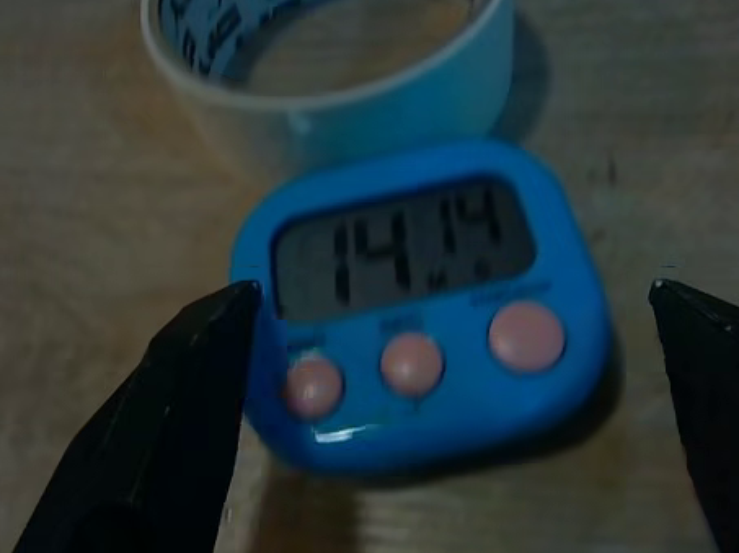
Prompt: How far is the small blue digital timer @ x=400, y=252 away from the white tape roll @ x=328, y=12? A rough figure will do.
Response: 95 millimetres

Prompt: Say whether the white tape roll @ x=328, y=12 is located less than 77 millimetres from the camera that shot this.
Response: No

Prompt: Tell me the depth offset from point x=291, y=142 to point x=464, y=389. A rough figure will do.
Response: -32 millimetres

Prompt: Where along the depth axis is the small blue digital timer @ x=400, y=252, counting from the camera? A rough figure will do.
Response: 125 millimetres

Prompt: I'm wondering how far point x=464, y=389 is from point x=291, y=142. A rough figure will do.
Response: 65 millimetres

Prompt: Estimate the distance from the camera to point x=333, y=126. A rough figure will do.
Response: 135 millimetres

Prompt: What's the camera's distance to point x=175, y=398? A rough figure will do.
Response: 81 millimetres

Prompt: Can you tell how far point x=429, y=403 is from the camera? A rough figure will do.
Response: 109 millimetres

